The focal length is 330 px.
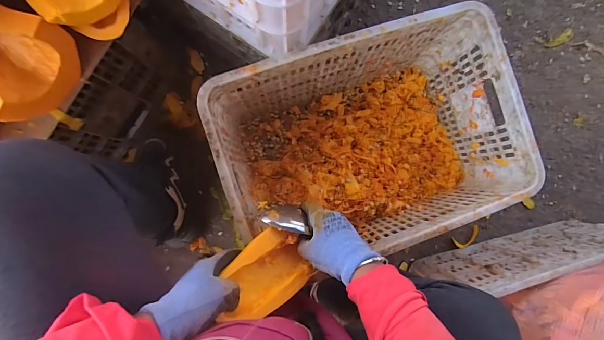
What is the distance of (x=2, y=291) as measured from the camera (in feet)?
1.144

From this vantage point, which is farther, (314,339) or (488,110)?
(488,110)

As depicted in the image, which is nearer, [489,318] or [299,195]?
[489,318]

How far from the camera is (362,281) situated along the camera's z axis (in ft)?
1.321

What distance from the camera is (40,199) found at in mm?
356

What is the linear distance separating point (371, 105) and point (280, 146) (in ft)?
0.794

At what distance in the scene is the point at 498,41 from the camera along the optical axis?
21.08 inches

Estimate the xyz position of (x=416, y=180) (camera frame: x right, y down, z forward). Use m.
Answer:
(0.283, 0.025, 0.780)

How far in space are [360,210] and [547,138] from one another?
1.876ft

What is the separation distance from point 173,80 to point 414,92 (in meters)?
0.587

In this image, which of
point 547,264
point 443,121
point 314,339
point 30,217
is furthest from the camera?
point 443,121

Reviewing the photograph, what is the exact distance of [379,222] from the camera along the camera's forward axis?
691mm

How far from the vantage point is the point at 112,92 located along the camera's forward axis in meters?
0.650

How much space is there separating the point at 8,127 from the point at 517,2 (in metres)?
1.119

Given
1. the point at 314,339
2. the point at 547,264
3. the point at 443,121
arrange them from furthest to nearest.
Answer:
the point at 443,121 > the point at 547,264 > the point at 314,339

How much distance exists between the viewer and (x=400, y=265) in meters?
0.814

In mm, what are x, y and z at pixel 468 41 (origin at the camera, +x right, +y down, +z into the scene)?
(323, -247, 608)

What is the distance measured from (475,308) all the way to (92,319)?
0.464 metres

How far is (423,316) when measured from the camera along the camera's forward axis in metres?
0.360

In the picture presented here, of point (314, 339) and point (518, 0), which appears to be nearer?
point (314, 339)

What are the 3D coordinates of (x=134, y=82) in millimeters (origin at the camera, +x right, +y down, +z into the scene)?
(-327, -174, 693)

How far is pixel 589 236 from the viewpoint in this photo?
2.196 ft

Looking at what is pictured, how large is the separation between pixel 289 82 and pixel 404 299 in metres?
0.431
